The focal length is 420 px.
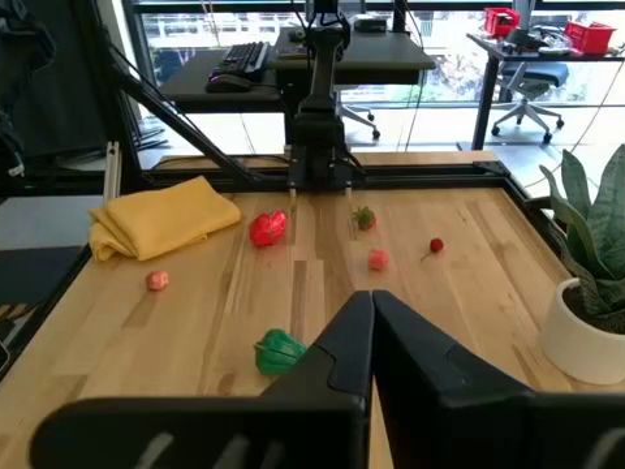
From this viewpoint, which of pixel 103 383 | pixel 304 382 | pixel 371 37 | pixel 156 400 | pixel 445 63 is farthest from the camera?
pixel 445 63

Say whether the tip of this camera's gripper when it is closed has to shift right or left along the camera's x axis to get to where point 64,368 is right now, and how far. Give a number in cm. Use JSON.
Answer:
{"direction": "left", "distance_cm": 29.7}

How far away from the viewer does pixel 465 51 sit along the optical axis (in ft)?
10.98

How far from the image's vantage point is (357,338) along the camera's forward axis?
3.05 inches

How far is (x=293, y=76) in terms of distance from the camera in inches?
44.79

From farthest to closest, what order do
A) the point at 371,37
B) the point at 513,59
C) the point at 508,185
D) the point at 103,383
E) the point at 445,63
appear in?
the point at 445,63 → the point at 513,59 → the point at 371,37 → the point at 508,185 → the point at 103,383

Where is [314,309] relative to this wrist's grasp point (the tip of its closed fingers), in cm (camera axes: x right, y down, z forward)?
(-1.3, 7.9, 44.8)

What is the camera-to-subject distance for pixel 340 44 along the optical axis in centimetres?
81.1

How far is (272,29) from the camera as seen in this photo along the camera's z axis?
3.28 meters

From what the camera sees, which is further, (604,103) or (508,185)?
(604,103)

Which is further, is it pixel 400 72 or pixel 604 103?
pixel 604 103

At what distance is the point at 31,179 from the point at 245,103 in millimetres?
553

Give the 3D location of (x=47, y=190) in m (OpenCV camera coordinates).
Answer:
(-0.499, -0.082, 0.818)

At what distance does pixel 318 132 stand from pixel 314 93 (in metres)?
0.07

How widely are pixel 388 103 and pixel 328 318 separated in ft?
11.08

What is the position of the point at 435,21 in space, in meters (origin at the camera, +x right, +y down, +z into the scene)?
(0.961, -1.661, 3.255)

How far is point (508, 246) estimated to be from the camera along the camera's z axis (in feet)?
2.15

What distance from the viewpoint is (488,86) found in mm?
2686

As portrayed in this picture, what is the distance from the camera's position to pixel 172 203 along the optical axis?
72.6 centimetres

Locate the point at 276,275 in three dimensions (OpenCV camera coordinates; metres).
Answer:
(-0.051, 0.059, 0.615)

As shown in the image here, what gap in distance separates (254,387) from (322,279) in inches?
7.63

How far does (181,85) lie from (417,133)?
2.38 metres

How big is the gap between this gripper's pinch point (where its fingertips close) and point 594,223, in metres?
0.42

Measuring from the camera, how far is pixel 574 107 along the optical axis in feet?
11.74

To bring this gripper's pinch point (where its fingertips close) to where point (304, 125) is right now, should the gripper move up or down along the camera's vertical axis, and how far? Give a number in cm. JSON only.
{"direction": "up", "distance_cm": 21.6}

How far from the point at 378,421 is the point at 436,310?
0.591 feet
